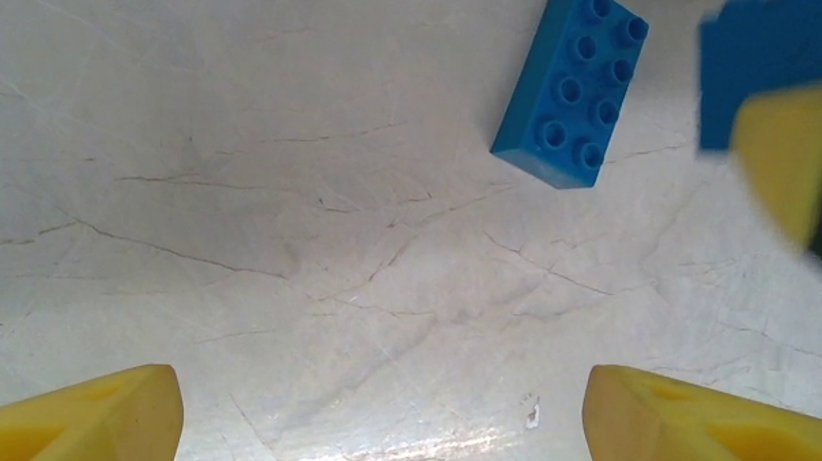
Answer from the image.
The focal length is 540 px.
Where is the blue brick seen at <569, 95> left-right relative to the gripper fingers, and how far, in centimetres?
The lateral offset of the blue brick seen at <569, 95> from the gripper fingertips is 6.3 centimeters to the right.
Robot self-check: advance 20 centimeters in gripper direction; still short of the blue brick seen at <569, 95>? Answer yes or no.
No.
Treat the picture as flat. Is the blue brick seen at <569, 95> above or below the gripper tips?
In the picture, the blue brick seen at <569, 95> is above the gripper tips.
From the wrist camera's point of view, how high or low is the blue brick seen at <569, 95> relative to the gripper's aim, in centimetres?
In the end effector frame, the vertical misalignment between the approach axis and the blue brick seen at <569, 95> is 2.4 centimeters up.
